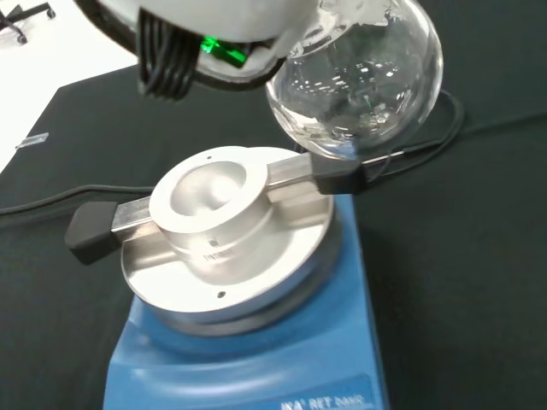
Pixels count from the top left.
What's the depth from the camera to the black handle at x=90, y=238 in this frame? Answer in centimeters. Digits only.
32.4
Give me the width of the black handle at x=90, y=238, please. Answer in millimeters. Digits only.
29
